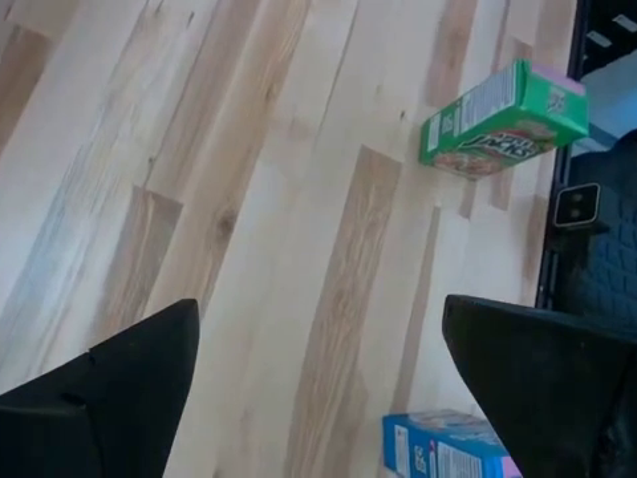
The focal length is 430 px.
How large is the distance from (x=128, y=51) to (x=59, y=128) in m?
0.085

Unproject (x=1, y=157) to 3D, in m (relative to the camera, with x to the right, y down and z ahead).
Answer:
(-0.222, -0.057, 0.282)

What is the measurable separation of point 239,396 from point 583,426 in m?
0.292

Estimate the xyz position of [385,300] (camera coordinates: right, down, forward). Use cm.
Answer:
(6.0, 5.6, 39.5)

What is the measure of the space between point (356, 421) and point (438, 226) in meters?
0.200

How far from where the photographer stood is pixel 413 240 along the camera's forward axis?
1.375ft

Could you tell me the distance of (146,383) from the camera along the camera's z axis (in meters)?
0.073

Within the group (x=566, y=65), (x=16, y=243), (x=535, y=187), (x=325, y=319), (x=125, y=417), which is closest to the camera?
(x=125, y=417)

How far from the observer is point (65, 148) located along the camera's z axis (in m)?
0.301

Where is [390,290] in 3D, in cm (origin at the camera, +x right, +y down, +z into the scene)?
(6.5, 4.7, 40.0)

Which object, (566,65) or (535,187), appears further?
(566,65)

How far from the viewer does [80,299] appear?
0.947 ft

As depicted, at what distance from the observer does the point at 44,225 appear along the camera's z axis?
286mm

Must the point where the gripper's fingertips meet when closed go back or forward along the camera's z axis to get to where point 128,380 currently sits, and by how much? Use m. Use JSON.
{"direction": "back", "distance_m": 0.043}

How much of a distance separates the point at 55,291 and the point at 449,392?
34.5 cm

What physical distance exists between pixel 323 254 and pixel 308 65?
0.585ft

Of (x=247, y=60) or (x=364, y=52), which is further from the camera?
(x=364, y=52)

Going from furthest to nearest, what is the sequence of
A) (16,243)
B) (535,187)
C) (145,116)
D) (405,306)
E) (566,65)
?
(566,65) → (535,187) → (405,306) → (145,116) → (16,243)

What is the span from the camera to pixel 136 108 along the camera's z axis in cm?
32.8

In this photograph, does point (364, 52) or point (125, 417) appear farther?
point (364, 52)

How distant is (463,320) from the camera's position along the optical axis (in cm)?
9.9

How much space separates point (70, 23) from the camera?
317mm

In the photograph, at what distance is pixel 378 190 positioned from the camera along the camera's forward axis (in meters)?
0.413

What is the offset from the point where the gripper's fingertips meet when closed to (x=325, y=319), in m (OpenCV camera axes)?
(0.005, 0.048, 0.258)

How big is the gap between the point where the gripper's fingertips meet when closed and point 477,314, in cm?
3.7

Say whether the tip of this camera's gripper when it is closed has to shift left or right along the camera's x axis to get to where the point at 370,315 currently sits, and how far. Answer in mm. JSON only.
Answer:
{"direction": "right", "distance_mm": 45}

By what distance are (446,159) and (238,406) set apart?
0.956 feet
